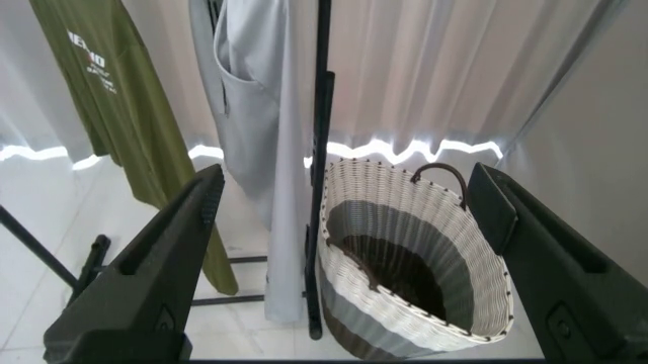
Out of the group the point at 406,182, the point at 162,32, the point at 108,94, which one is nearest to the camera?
the point at 108,94

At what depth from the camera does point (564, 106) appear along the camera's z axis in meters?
1.262

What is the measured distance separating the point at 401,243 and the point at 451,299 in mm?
214

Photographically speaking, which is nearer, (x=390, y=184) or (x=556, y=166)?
(x=390, y=184)

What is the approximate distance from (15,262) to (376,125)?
4.761 feet

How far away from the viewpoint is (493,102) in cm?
146.0

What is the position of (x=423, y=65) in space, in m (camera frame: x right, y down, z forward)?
(0.412, -0.461, 1.294)

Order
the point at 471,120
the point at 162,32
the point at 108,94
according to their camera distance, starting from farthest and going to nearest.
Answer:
the point at 471,120
the point at 162,32
the point at 108,94

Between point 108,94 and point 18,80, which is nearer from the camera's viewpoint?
point 108,94

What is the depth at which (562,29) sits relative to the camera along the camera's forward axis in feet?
3.894

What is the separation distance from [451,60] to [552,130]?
514 millimetres

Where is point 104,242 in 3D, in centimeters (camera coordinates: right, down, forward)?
(-75.5, 21.6, 113.2)

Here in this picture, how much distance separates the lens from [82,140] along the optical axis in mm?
1387

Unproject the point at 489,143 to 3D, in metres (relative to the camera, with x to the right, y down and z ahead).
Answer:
(0.859, -0.191, 1.643)

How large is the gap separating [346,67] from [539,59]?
0.775 m

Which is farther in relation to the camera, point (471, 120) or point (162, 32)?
point (471, 120)

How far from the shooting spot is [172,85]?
128.4 centimetres

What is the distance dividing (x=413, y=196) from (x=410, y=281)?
33.8cm

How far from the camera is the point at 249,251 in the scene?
1.169 meters

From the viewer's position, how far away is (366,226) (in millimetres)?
1037

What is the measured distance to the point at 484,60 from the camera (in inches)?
50.84

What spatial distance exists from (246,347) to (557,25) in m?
1.565

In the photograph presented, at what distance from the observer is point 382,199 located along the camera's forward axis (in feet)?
3.124
